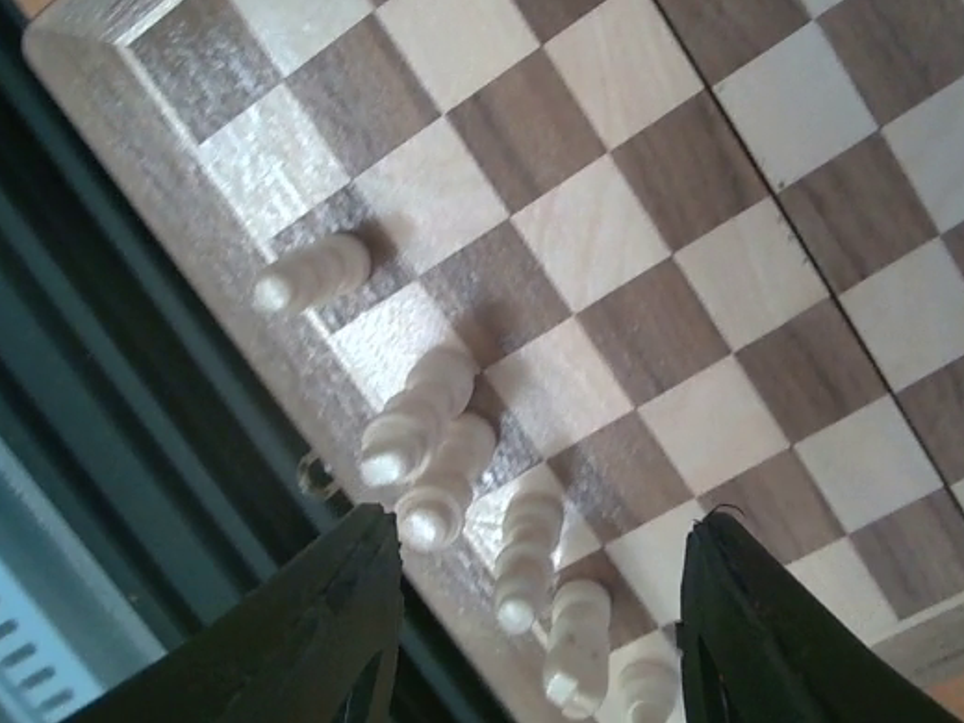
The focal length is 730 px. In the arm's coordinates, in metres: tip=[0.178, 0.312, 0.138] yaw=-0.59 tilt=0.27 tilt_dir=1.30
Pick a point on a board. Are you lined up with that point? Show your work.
Board: at (818, 108)
Where the gripper would land: (583, 347)
Offset right in the image ≈ 0.056 m
Offset up in the image ≈ 0.062 m
Image right, in the arm's axes = (cos(yaw), sin(yaw)) = (cos(-0.59), sin(-0.59)) = (0.831, -0.556)
Image up, in the arm's axes = (-sin(yaw), cos(yaw)) = (0.556, 0.831)
Move = offset right × image right + offset up × image up = 0.056 × (0.831, -0.556) + 0.062 × (0.556, 0.831) = (0.081, 0.020) m
New position = tip + move = (0.178, 0.312) + (0.081, 0.020) = (0.259, 0.332) m
Length of the move = √(0.081² + 0.020²) = 0.083 m
Lined up (within 0.02 m)? 0.083 ≥ 0.02, so no
